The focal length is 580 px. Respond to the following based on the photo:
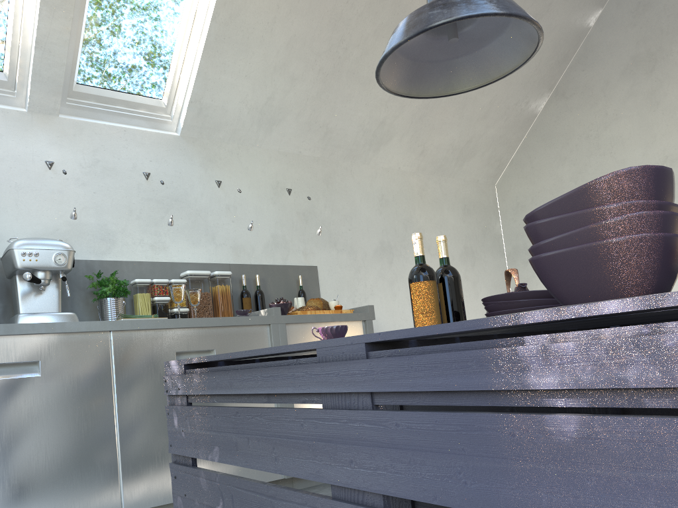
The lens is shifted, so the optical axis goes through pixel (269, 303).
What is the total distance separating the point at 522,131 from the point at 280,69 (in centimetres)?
279

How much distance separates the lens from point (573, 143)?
17.0 ft

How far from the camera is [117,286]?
326cm

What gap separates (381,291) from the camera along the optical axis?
4760 mm

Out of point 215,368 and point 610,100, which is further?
point 610,100

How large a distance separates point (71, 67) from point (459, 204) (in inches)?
143

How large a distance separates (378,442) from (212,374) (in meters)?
0.54

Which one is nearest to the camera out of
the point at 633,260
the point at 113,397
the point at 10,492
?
the point at 633,260

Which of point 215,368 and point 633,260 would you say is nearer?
point 633,260

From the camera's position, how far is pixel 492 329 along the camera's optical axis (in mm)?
799

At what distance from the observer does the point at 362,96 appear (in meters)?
4.41

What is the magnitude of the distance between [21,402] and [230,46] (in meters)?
2.51

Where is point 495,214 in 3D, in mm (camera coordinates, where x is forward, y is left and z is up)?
(5768, -2282, 885)

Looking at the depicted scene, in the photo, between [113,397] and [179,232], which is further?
[179,232]

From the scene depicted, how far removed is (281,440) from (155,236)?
281 cm

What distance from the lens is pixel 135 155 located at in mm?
3741

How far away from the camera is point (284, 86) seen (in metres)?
4.05

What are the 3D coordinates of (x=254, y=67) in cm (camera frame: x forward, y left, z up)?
(386, 7, 157)

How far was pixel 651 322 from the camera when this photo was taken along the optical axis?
1322mm

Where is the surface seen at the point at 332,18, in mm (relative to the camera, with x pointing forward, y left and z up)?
(3886, -458, 1911)

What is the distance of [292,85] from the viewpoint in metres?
4.08

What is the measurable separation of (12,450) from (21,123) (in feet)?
6.22

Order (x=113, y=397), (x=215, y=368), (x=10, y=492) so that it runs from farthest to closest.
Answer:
(x=113, y=397) > (x=10, y=492) > (x=215, y=368)
